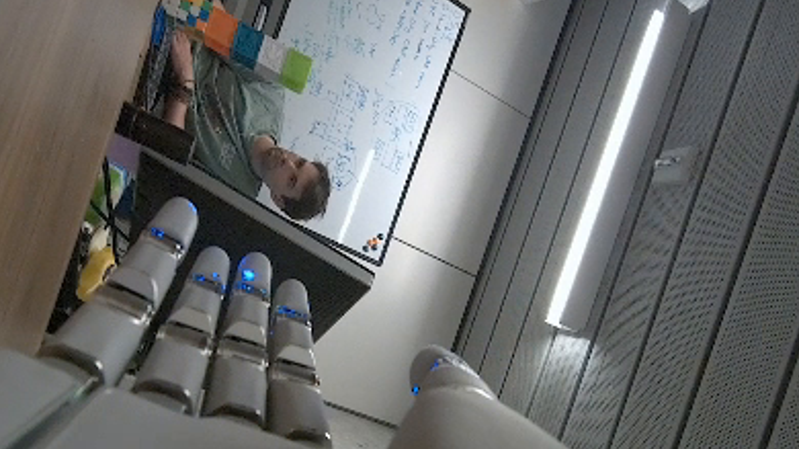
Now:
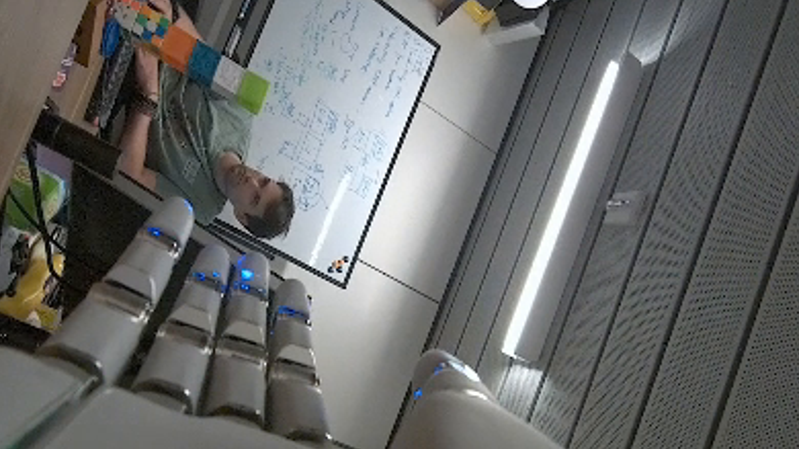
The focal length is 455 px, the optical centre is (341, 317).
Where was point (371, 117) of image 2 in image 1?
[401, 90]
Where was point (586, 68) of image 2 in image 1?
[626, 22]
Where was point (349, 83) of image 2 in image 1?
[377, 55]
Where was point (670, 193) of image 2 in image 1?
[726, 148]
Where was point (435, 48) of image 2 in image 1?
[464, 12]
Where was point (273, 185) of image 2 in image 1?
[309, 165]
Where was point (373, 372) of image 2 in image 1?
[411, 348]
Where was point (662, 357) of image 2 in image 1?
[722, 319]
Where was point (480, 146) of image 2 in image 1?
[513, 112]
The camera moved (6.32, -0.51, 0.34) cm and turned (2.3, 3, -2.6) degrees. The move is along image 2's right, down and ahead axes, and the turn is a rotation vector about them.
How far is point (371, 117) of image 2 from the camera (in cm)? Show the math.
Same point in image 1: (401, 90)
Lens distortion: small, but non-square pixels can throw off triangulation
Depth ≈ 211.9 cm
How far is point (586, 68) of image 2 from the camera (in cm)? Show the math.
Same point in image 1: (626, 22)
Lens distortion: small, but non-square pixels can throw off triangulation
Depth ≈ 212.1 cm
